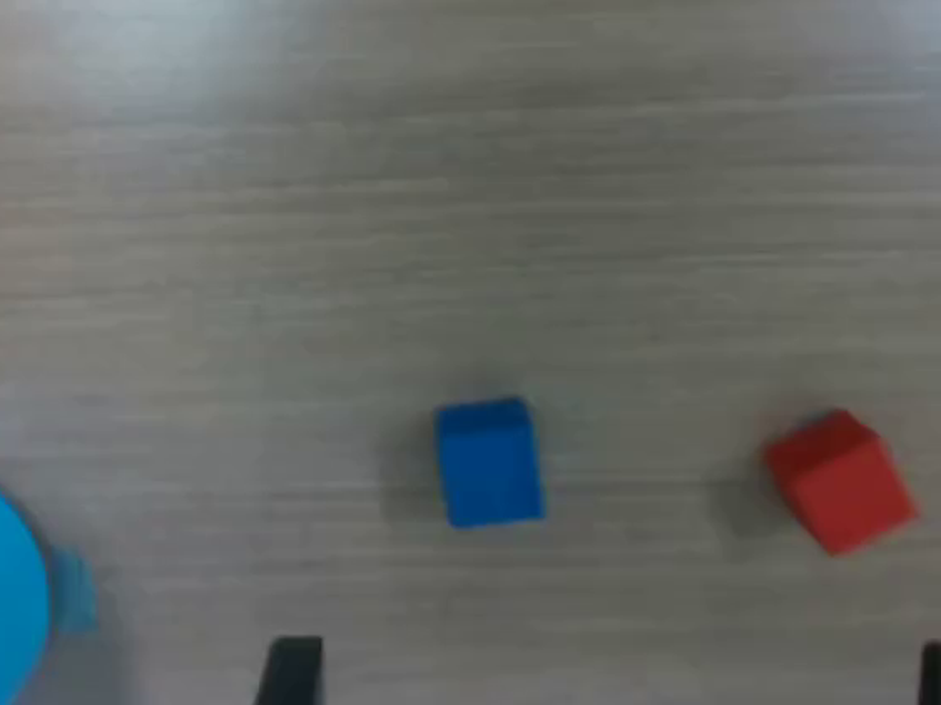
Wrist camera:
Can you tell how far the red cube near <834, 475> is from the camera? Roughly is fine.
Approximately 263 mm

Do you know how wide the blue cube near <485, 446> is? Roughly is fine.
Approximately 24 mm

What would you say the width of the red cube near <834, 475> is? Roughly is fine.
Approximately 27 mm

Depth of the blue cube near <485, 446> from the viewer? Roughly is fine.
Approximately 262 mm

